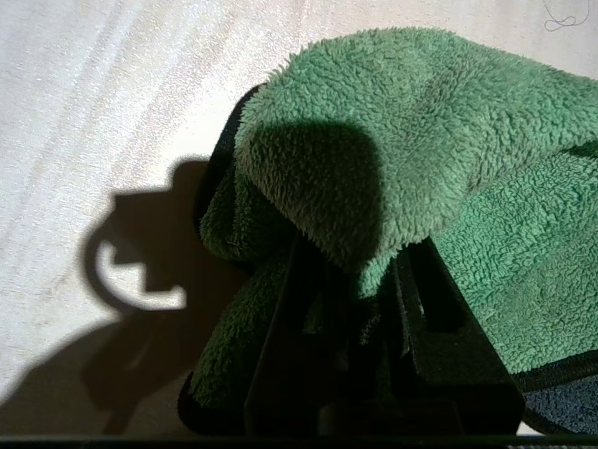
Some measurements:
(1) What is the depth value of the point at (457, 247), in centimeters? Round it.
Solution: 12 centimeters
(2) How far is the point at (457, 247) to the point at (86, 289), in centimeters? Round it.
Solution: 12 centimeters
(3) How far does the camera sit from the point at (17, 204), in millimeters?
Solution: 133 millimeters
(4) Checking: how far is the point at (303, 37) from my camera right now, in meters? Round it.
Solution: 0.14 meters
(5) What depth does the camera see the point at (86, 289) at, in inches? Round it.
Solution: 5 inches
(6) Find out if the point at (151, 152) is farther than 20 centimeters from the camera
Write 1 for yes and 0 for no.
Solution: 0
